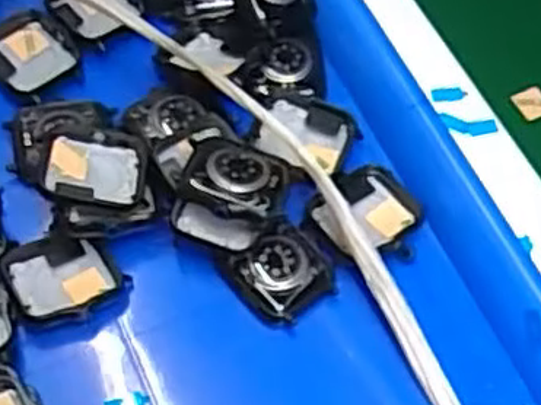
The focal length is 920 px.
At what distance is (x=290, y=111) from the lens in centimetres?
41.9

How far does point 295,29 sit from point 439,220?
11.5 centimetres

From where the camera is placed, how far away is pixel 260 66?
424 millimetres

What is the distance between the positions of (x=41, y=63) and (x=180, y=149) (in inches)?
3.45

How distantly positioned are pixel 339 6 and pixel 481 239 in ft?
0.440

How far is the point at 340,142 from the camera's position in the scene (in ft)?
1.365

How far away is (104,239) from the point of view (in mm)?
370

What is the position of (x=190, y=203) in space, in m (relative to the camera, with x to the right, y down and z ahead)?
(-0.033, 0.001, 0.374)

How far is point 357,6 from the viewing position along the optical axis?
1.434ft

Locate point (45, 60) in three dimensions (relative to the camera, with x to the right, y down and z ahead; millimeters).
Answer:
(-104, -65, 435)

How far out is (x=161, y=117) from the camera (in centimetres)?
41.0

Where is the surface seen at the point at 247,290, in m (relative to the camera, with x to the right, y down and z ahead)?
(-0.010, 0.036, 0.372)

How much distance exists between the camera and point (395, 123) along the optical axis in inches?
15.97

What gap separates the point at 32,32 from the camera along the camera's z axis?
0.433m

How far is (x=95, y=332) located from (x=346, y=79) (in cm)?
16.3

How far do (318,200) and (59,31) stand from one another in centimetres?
14.8

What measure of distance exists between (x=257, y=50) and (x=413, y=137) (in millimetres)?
84

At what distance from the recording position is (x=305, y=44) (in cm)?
43.6
